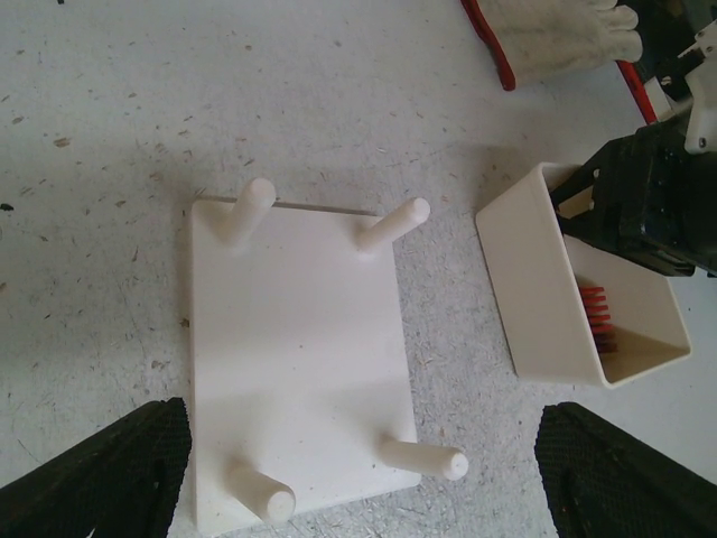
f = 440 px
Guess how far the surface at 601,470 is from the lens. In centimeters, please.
roughly 7.4 cm

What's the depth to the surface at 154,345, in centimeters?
roughly 21.2 cm

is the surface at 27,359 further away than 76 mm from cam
yes

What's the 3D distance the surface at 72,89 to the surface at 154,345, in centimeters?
roughly 14.2 cm

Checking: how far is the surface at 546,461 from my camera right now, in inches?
roughly 3.8 in

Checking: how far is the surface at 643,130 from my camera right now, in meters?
roughly 0.248 m

